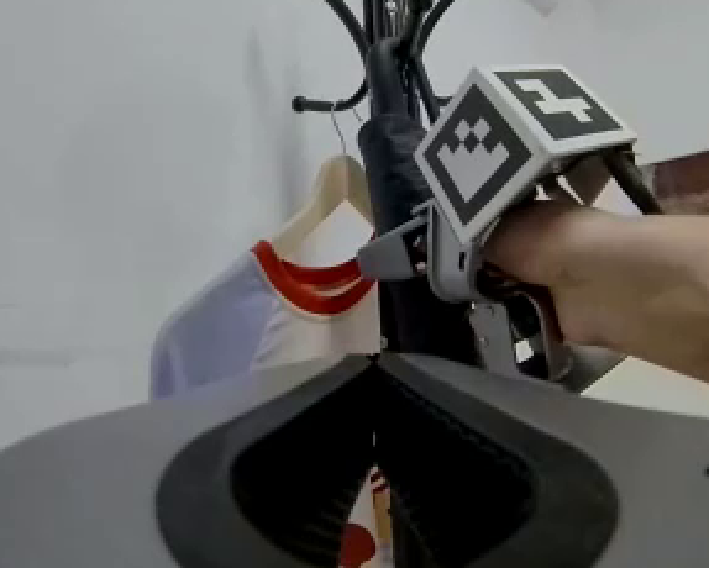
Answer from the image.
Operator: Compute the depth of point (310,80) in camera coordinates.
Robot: About 0.63 m
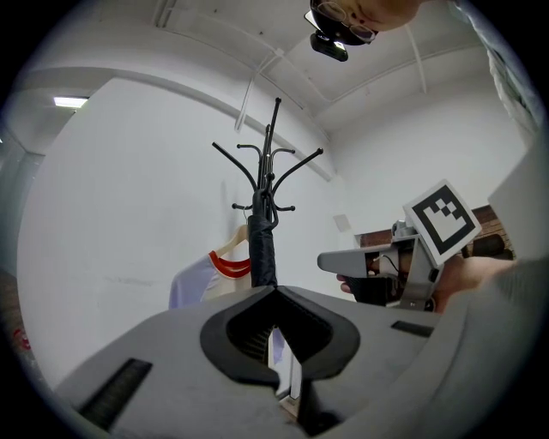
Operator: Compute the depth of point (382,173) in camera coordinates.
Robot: About 1.27 m
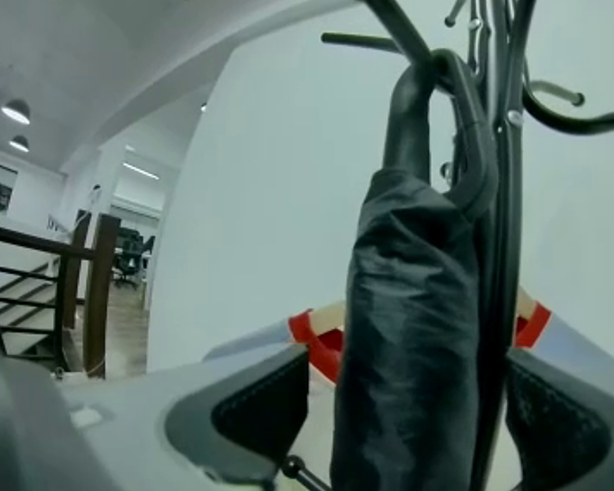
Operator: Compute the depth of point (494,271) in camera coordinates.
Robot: About 0.12 m
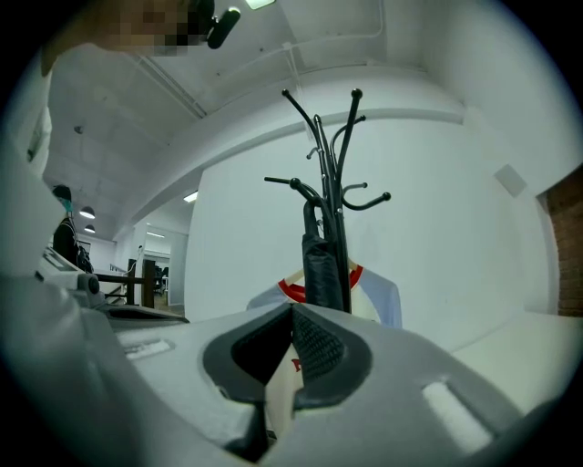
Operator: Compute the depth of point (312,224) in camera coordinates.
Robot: About 0.28 m
